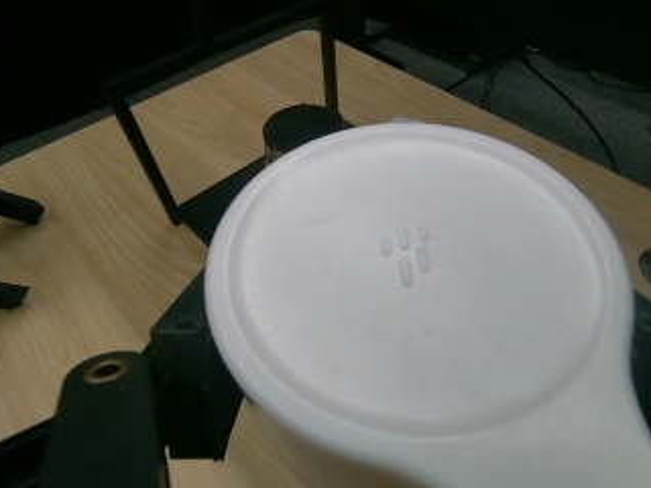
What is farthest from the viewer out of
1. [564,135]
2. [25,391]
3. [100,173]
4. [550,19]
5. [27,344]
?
[564,135]

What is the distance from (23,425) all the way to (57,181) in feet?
0.828

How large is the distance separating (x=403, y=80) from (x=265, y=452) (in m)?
0.453

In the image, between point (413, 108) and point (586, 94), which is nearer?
point (413, 108)

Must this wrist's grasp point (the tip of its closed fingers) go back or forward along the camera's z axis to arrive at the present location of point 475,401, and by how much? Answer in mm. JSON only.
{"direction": "back", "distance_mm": 54}

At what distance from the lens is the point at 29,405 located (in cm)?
31.1

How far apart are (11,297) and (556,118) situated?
1.633 m

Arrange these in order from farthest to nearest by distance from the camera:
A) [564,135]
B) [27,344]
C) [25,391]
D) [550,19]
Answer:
[564,135] → [27,344] → [25,391] → [550,19]

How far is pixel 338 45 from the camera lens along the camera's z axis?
24.16 inches

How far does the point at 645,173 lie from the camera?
130.1 cm

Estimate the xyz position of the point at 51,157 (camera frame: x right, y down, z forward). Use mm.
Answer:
(-291, -92, 487)

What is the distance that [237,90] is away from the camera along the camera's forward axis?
553 mm

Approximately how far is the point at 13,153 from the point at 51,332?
1256mm

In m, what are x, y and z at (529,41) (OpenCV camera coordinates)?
(0.125, -0.124, 0.262)

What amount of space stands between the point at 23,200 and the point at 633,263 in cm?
53.1

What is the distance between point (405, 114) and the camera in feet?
1.653

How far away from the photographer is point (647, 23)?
0.211 metres

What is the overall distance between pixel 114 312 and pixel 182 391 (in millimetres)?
314

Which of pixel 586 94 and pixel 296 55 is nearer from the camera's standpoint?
pixel 296 55

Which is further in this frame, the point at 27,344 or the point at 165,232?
the point at 165,232

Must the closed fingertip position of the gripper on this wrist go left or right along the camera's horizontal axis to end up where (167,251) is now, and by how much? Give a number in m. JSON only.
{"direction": "left", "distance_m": 0.152}

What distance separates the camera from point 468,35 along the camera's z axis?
5.508ft

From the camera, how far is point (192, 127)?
50.7cm

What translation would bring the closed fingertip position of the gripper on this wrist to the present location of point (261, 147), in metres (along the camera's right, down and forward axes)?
(-0.083, -0.112, 0.366)

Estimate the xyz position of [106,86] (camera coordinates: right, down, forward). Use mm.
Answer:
(-148, -107, 308)

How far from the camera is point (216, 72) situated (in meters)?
0.583

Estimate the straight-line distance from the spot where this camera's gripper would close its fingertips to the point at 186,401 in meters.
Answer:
0.056
